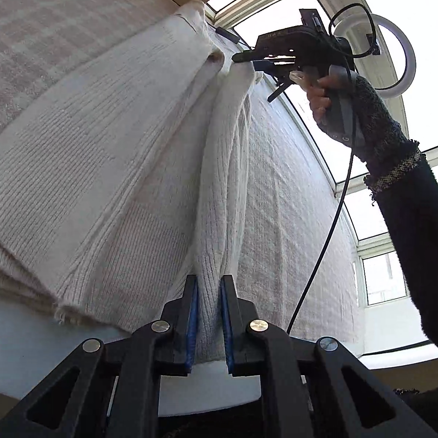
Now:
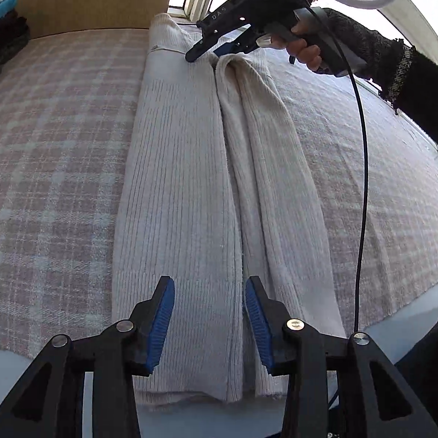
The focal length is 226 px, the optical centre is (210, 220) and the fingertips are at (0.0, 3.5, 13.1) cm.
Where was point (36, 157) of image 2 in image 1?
[15, 24]
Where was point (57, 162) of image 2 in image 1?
[27, 37]
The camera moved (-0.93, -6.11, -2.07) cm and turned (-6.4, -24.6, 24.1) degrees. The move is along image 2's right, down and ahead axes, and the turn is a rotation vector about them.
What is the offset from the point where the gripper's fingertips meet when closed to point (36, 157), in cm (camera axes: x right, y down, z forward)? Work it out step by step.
Same point in image 1: (15, 24)
Lens distortion: too large to triangulate
Depth ≈ 15.8 cm
Right of the camera ≈ -16.4 cm
Down from the camera ≈ -5.9 cm
Offset = (right, down, depth) - fingertips = (-16.4, -5.9, 15.8) - (0.0, 3.5, 13.1) = (-16.4, -9.4, 2.7) cm
Between the fingers? no
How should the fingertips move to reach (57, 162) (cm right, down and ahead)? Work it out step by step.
Same point in image 1: (27, 37)
Lens distortion: too large to triangulate
Depth ≈ 16.2 cm
Right of the camera ≈ -13.7 cm
Down from the camera ≈ -5.2 cm
Offset = (right, down, depth) - fingertips = (-13.7, -5.2, 16.2) - (0.0, 3.5, 13.1) = (-13.7, -8.7, 3.1) cm
Between the fingers? no
